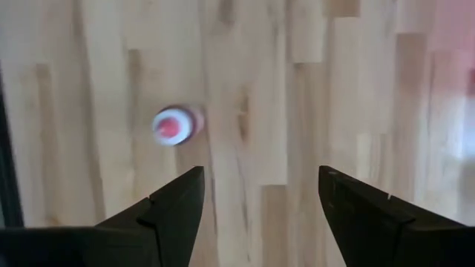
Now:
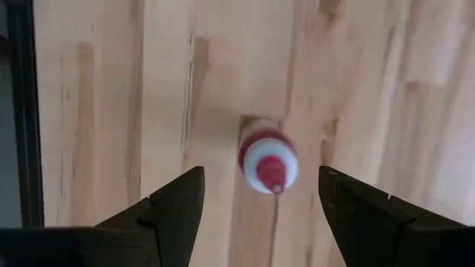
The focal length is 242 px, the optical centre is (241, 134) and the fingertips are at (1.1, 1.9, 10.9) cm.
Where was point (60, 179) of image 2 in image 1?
[31, 171]
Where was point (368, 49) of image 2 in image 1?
[260, 43]
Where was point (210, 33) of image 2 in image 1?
[139, 46]
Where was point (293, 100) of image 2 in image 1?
[210, 88]
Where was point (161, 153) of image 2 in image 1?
[114, 142]
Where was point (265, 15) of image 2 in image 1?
[178, 28]
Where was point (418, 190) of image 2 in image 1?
[319, 146]
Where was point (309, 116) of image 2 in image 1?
[225, 98]
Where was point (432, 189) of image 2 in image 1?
[329, 142]
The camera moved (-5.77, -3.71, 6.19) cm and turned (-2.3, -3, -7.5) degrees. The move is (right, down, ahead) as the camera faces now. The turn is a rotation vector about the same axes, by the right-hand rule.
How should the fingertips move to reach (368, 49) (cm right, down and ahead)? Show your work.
Match in image 1: (260, 43)
Lens distortion: small
With the camera's turn undone = (260, 43) rotated by (2.3, 3, 7.5) degrees = (286, 35)
Shift in x = 286 - 368 = -82 px
Pixels from centre = 286 - 241 = 45 px
Depth = (focal length * move right - pixels from centre * move ahead) / shift = (242 * (-5.77) - 45 * 6.19) / (-82) = (-1396.34 - 278.55) / (-82) = -1674.89 / (-82) = 20.4 cm
Right of the camera = (x - centre x) * depth / focal length = (368 - 241) * 20.4 / 242 = 10.7 cm
Down from the camera = (y - centre y) * depth / focal length = (49 - 134) * 20.4 / 242 = -7.2 cm
Offset = (right, down, depth) - fingertips = (10.7, -7.2, 20.4) - (1.1, 1.9, 10.9) = (9.6, -9.1, 9.5) cm
Would closing now pinch that exact spot? no
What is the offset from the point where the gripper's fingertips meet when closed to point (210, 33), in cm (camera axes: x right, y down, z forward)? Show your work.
Match in image 1: (139, 46)
Lens distortion: small
With the camera's turn undone = (139, 46) rotated by (2.3, 3, 7.5) degrees = (165, 25)
Shift in x = 165 - 210 = -45 px
Pixels from centre = 165 - 241 = -76 px
Depth = (focal length * move right - pixels from centre * move ahead) / shift = (242 * (-5.77) - (-76) * 6.19) / (-45) = (-1396.34 - (-470.44)) / (-45) = -925.9 / (-45) = 20.6 cm
Right of the camera = (x - centre x) * depth / focal length = (210 - 241) * 20.6 / 242 = -2.6 cm
Down from the camera = (y - centre y) * depth / focal length = (33 - 134) * 20.6 / 242 = -8.6 cm
Offset = (right, down, depth) - fingertips = (-2.6, -8.6, 20.6) - (1.1, 1.9, 10.9) = (-3.7, -10.5, 9.7) cm
Would closing now pinch that exact spot? no
